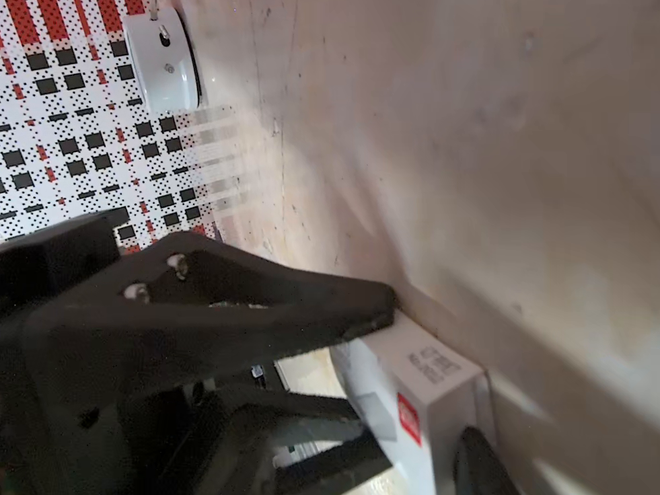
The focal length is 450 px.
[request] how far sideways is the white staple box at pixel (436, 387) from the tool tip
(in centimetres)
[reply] right: 1.7
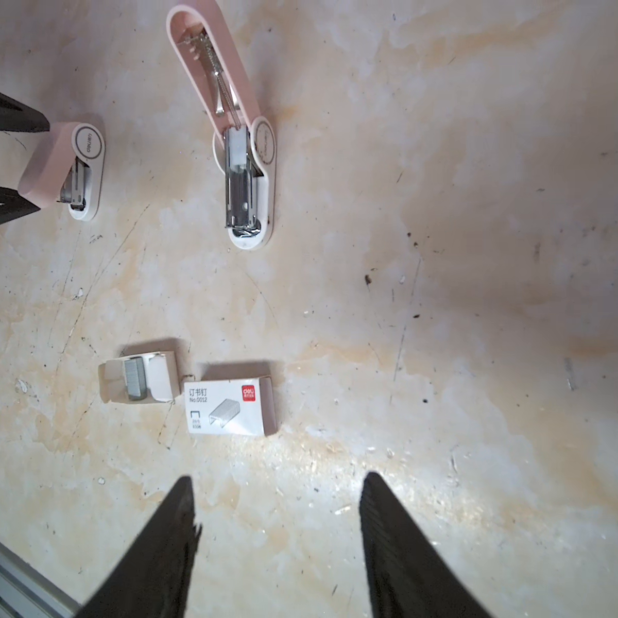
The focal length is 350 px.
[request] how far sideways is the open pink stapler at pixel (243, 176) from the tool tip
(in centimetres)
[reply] left: 1.4
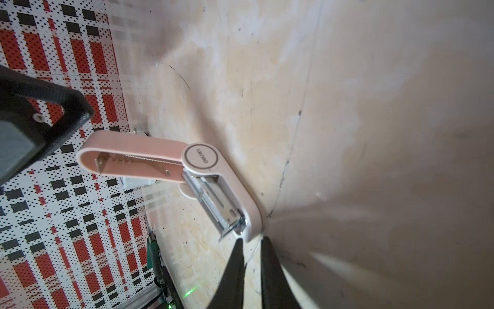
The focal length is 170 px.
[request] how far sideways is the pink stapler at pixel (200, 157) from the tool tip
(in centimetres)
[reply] left: 2.9
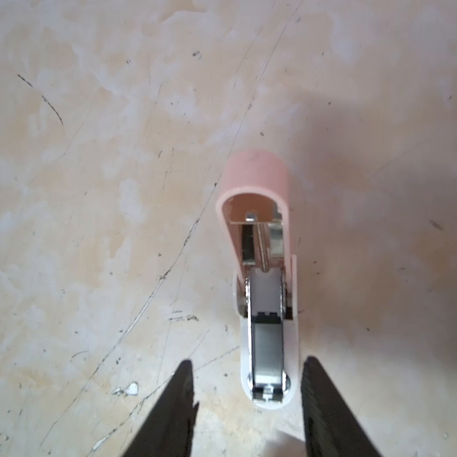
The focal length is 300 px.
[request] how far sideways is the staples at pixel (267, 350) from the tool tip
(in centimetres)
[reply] right: 1.1
